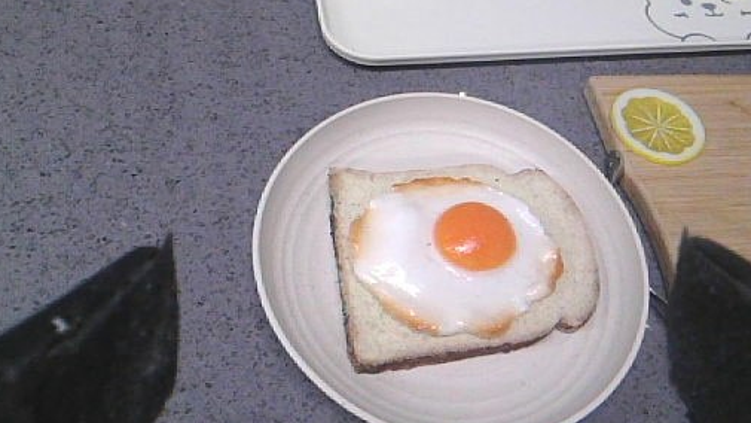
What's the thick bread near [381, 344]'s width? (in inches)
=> I'd put it at 5.3 inches.
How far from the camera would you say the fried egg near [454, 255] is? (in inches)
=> 14.2 inches or so.
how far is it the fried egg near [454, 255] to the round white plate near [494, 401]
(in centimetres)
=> 6.9 centimetres or so.
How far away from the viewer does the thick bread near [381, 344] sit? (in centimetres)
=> 33.4 centimetres, roughly.
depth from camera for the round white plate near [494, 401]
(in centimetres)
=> About 33.8 centimetres from the camera.
